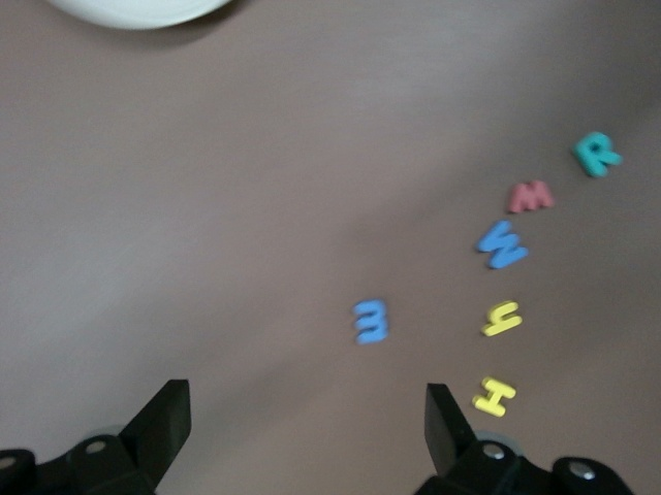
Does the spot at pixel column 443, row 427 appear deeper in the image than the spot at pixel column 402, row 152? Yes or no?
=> No
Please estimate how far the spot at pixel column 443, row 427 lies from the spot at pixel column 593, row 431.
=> 374mm
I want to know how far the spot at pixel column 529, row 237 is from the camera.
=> 359mm
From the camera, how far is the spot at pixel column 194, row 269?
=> 341mm
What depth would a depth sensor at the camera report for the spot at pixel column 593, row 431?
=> 396mm
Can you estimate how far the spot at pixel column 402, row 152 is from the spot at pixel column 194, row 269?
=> 203mm
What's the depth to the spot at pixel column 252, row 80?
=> 320mm
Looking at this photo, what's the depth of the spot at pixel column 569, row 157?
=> 350mm
